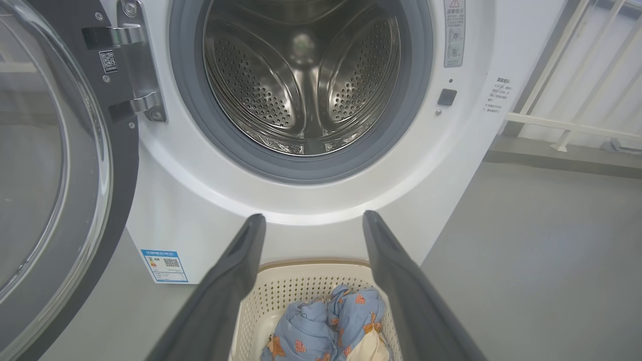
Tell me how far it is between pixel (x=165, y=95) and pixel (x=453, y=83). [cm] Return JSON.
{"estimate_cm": 36.8}
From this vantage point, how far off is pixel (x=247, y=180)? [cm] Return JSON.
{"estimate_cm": 39.0}
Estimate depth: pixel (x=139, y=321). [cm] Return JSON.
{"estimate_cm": 46.0}
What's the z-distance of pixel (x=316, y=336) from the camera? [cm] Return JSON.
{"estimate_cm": 40.5}
